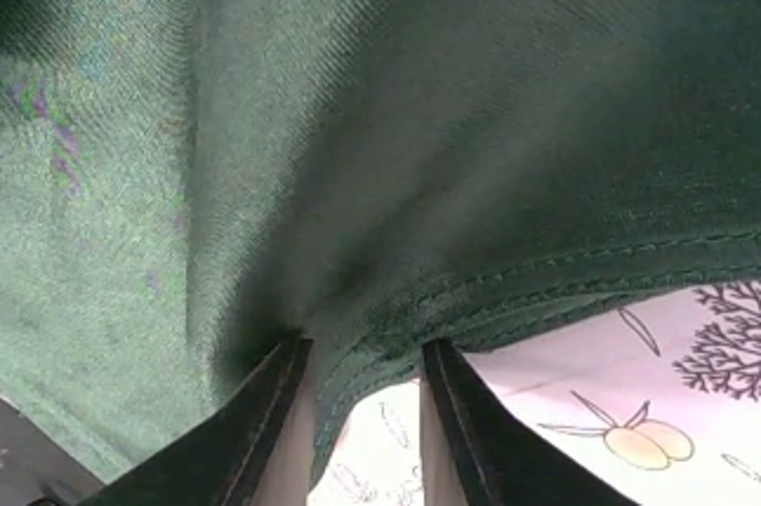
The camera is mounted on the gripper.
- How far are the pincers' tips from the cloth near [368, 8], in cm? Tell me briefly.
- Distance is 6.9 cm.
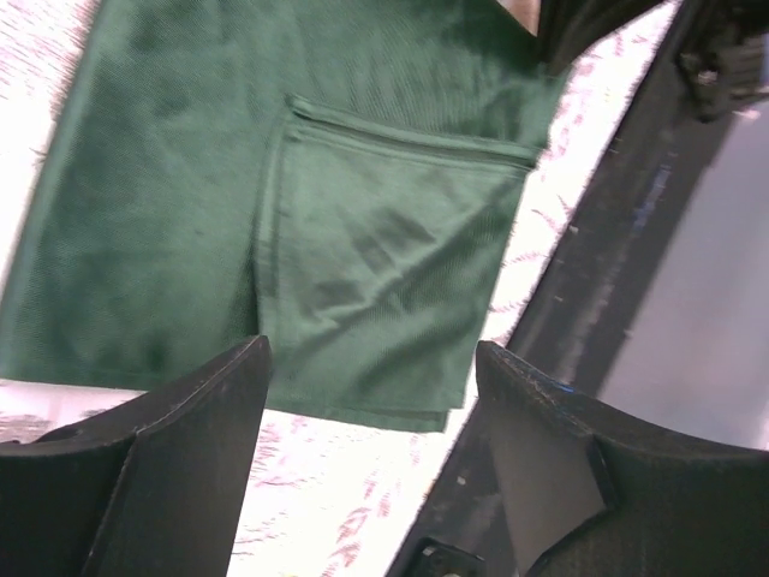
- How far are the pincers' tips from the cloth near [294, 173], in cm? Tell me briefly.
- Distance is 10.7 cm.
